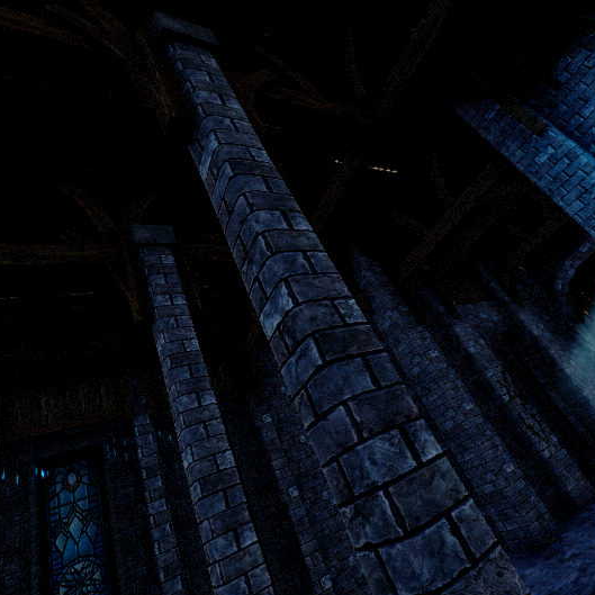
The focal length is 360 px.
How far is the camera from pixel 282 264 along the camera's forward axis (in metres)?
2.26

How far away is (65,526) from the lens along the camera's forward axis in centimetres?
734

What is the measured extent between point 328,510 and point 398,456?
881 cm

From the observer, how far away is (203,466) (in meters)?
4.18

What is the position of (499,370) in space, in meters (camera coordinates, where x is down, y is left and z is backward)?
(2.08, -5.75, -10.18)

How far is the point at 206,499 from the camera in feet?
13.1

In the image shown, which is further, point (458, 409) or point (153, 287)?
point (458, 409)

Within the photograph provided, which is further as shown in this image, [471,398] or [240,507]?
[471,398]

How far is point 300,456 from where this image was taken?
9764mm

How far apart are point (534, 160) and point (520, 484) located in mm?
6812

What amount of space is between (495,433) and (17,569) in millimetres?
10133

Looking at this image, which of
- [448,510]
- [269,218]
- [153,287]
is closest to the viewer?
[448,510]

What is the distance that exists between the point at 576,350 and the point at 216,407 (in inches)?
567

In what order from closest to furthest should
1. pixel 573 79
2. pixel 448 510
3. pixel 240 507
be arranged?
pixel 448 510
pixel 240 507
pixel 573 79

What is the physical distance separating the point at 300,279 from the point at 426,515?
4.46 ft

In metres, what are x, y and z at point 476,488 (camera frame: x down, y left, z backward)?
(4.40, -4.12, -8.26)

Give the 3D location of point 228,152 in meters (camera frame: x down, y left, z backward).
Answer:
(-1.15, 0.54, -2.86)

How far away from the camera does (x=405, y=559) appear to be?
1.51 m

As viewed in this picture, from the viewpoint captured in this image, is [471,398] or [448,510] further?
[471,398]

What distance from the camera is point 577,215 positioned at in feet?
20.6

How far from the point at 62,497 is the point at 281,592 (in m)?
5.11

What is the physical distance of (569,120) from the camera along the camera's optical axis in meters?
6.50

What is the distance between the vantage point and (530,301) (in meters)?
14.3
